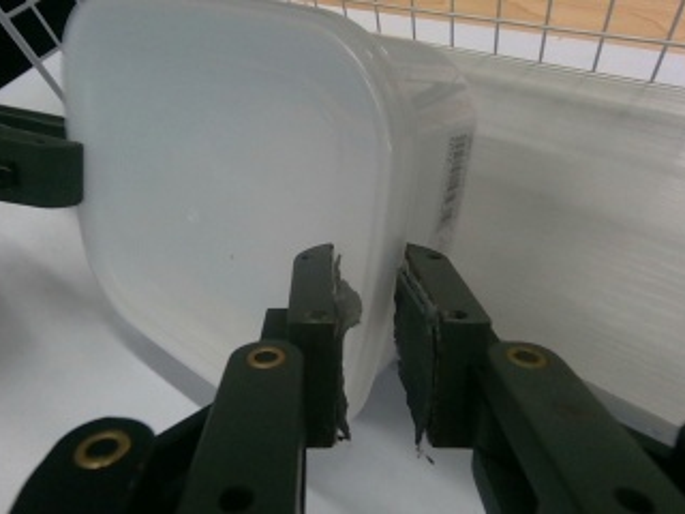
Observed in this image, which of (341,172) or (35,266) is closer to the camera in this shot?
(341,172)

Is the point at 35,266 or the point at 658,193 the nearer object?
the point at 658,193

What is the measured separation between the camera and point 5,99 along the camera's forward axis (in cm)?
37.2

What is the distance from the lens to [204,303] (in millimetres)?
168

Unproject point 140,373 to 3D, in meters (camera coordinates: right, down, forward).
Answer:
(-0.087, 0.050, 0.198)

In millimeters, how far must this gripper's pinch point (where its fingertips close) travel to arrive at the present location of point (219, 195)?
55

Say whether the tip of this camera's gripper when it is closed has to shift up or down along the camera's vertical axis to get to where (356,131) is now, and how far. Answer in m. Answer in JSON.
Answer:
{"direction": "up", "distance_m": 0.032}

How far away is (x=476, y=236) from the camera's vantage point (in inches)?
7.31

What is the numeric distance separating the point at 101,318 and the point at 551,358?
8.29 inches

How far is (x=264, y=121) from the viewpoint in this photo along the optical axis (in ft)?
0.37

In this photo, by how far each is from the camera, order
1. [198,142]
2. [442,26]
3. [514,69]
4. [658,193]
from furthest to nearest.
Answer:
[442,26] → [514,69] → [658,193] → [198,142]

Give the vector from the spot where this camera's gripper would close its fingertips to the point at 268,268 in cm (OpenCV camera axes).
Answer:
(-2.7, -0.3, 2.3)

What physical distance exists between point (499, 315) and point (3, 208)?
30.1 cm

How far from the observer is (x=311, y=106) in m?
0.10

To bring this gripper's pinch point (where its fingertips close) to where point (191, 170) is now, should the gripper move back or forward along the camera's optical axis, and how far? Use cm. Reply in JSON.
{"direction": "forward", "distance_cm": 2.9}

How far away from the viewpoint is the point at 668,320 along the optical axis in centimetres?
15.2

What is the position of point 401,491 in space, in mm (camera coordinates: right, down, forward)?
(19, 77, 153)

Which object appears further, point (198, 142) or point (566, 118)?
point (566, 118)

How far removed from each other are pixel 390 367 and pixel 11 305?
7.89 inches

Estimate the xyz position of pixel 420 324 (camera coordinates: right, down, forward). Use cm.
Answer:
(1.4, 1.2, 8.4)

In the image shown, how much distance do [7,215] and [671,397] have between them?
1.128 feet

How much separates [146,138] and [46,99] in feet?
0.94

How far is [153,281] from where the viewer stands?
0.18 m

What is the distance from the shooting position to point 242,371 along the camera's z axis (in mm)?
65

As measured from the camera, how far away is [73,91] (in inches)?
6.16

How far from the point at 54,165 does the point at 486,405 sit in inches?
5.88

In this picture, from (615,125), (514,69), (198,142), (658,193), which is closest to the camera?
(198,142)
